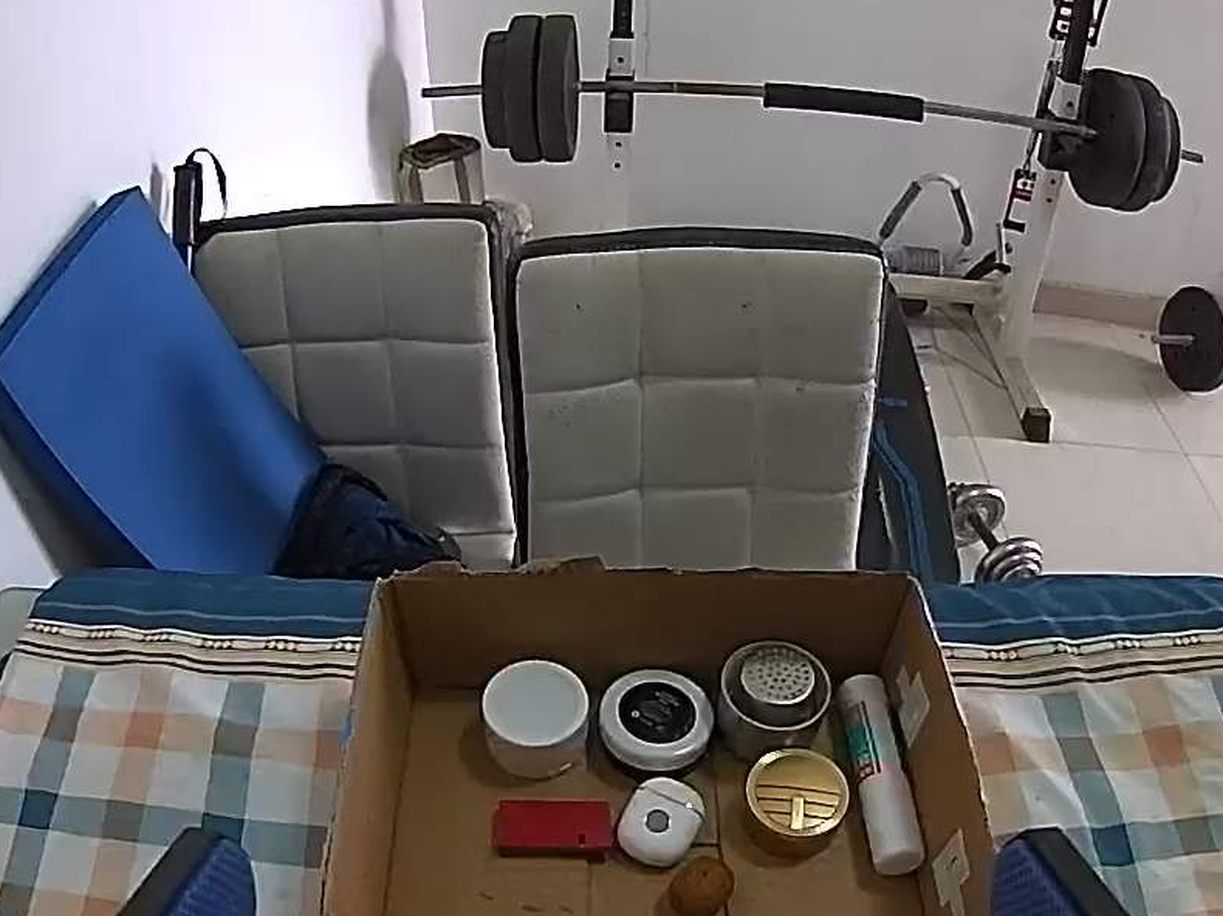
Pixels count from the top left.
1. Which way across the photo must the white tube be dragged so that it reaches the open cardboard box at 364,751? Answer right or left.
left
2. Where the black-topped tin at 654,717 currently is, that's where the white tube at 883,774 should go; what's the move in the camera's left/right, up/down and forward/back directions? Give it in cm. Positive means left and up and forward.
(14.1, 3.3, 3.9)
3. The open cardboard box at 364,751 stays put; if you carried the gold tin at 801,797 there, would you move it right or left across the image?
left
